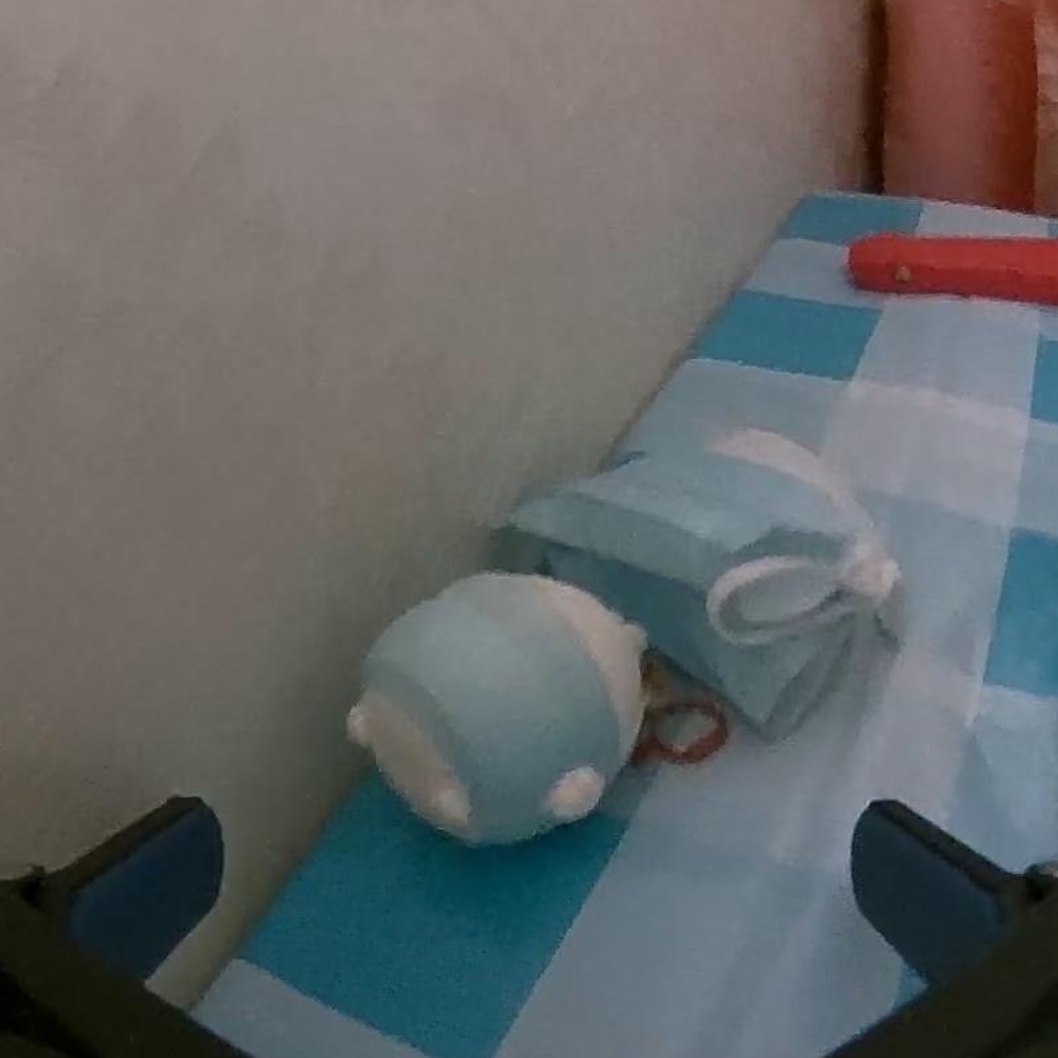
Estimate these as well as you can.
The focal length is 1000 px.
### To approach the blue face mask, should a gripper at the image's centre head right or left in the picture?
right

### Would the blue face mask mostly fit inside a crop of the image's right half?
yes

